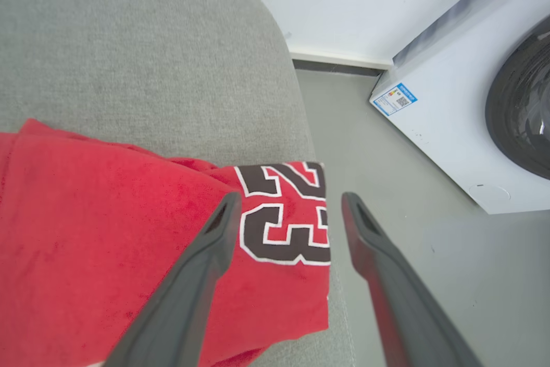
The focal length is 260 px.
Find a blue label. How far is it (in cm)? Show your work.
Position in the image: (395, 98)
Edge pixels: (381, 110), (409, 90)
Size in the image = sqrt((409 - 381)^2 + (110 - 90)^2) = 34 px
Physical size: about 9.7 cm
Distance = focal length * physical size / size in the image = 260 * 9.7 / 34 = 74.2 cm
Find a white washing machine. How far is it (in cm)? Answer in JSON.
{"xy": [451, 135], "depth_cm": 73.2}
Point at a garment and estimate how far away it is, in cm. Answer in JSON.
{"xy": [86, 218], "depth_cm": 13.1}
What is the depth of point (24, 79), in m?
0.157
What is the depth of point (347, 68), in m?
0.755
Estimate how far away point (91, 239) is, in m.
0.130
